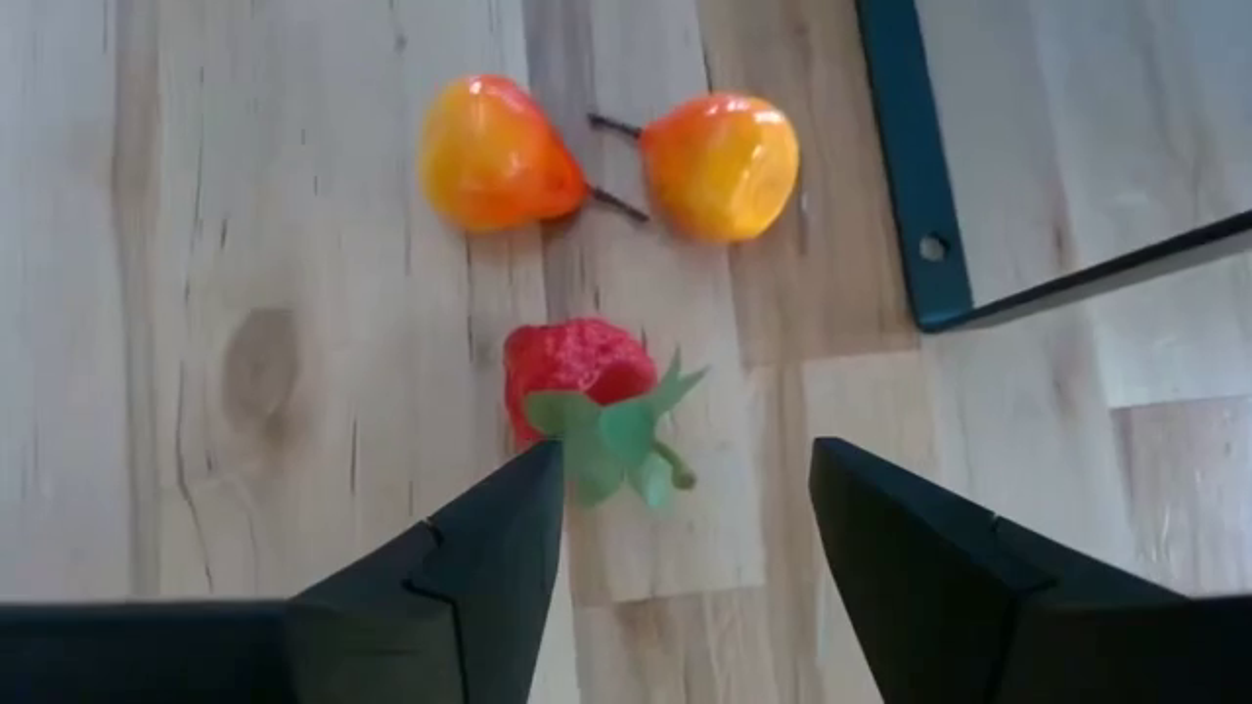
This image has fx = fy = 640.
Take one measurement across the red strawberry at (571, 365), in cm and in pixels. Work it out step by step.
Physical span: about 2.9 cm
Endpoints: (504, 395), (633, 338)
Apparent span = sqrt((633 - 504)^2 + (395 - 338)^2) = 141 px
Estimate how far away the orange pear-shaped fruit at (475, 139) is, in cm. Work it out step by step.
Physical span: about 3.1 cm
Endpoints: (444, 90), (529, 222)
Apparent span = sqrt((529 - 444)^2 + (222 - 90)^2) = 157 px
Distance = focal length * physical span / apparent span = 640 * 3.1 / 157 = 12.6 cm
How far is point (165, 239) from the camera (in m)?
0.146
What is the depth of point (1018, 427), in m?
0.150
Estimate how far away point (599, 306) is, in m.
0.149
